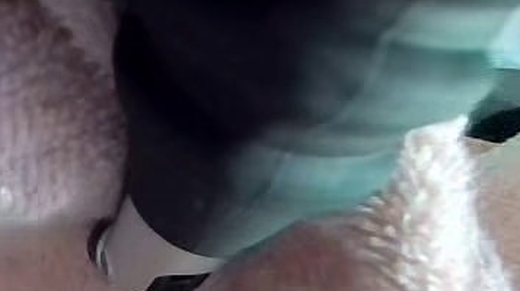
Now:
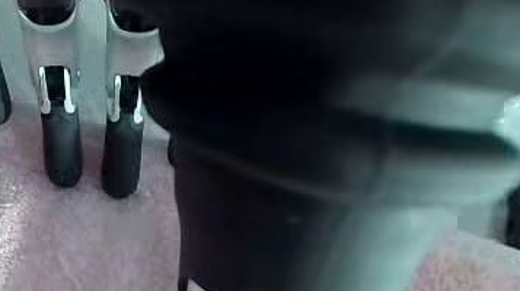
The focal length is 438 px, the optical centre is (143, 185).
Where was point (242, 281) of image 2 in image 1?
on the gripper
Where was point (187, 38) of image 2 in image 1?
on the gripper
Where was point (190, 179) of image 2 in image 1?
on the gripper
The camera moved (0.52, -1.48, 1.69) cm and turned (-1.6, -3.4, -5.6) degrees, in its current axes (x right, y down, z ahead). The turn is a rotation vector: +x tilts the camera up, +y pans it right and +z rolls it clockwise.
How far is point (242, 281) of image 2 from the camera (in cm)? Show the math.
Match in image 1: it moves with the camera, so can't triangulate
Depth by eye ≈ 6.0 cm
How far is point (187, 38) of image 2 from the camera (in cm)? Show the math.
Match in image 1: it moves with the camera, so can't triangulate
Depth by eye ≈ 5.3 cm
